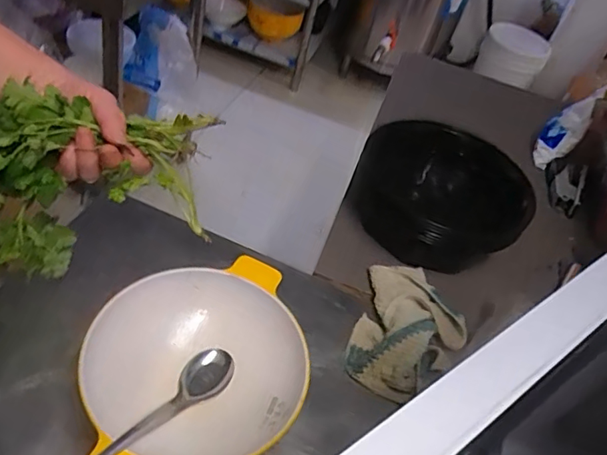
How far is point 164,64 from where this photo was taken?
1.59 metres

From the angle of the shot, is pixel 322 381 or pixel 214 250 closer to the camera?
pixel 322 381

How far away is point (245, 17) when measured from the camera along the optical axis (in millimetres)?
2443

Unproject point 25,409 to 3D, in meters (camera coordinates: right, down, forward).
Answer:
(-0.244, 0.160, 0.459)

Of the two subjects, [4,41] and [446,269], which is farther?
[446,269]

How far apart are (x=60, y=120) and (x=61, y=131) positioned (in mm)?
12

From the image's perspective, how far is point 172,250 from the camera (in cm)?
61.2

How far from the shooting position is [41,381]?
1.572ft

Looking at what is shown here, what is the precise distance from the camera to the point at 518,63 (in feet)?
8.64

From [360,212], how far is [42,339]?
0.41 metres

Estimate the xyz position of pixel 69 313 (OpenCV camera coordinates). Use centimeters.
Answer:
(-24.7, 9.0, 55.2)

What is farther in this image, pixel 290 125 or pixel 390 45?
pixel 390 45

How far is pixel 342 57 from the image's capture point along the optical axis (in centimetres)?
255.1

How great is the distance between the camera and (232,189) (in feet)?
6.05

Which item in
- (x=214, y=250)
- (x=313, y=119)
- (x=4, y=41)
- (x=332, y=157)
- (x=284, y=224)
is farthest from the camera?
(x=313, y=119)

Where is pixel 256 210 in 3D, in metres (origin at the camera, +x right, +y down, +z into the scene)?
(-0.162, -0.059, 1.834)

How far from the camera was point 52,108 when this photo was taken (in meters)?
0.44

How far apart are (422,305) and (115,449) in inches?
14.43

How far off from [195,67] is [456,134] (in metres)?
1.10

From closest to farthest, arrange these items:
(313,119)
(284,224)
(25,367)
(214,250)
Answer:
(25,367), (214,250), (284,224), (313,119)

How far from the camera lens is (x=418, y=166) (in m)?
0.77

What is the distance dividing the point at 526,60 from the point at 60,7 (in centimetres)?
207.4

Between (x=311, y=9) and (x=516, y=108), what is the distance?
1.32 m
